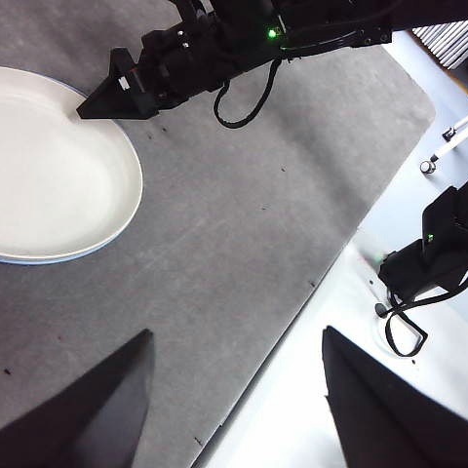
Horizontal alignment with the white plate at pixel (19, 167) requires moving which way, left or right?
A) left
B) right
A

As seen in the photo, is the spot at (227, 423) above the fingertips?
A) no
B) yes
A

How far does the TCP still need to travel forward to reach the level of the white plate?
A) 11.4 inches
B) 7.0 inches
A

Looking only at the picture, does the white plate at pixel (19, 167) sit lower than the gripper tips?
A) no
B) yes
A

